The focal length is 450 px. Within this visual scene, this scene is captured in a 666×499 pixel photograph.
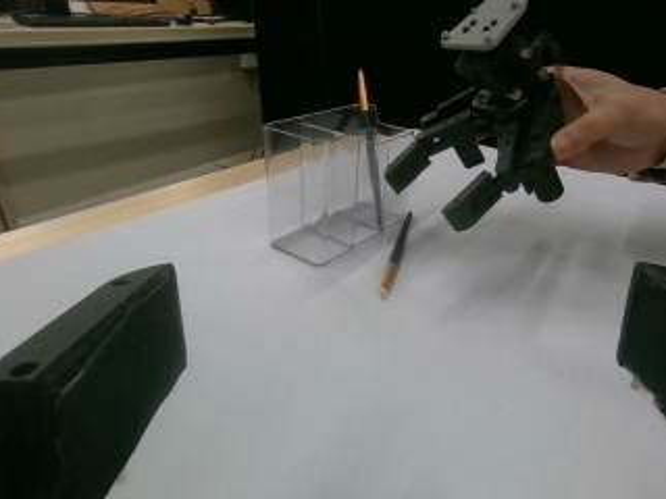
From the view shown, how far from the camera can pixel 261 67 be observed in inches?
55.31

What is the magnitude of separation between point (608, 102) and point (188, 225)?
34.5cm

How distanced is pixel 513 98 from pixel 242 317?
0.241 m

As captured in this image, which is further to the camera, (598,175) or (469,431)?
(598,175)

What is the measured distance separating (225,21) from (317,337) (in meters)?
2.083

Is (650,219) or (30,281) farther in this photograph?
(650,219)

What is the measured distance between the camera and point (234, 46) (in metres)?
1.374

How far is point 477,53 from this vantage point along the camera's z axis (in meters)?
0.311

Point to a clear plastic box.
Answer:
(317, 181)

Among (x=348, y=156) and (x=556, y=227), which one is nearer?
(x=348, y=156)

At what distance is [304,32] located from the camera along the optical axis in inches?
57.66

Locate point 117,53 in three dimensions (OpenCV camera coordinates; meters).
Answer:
(-0.502, -0.460, 1.077)

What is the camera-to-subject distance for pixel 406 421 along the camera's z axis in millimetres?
226

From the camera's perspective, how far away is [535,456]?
8.19 inches

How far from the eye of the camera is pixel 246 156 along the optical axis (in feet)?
6.565

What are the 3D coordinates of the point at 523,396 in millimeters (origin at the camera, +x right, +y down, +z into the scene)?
(104, 80, 241)

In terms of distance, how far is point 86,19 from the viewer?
1485mm

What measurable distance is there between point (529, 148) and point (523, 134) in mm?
15
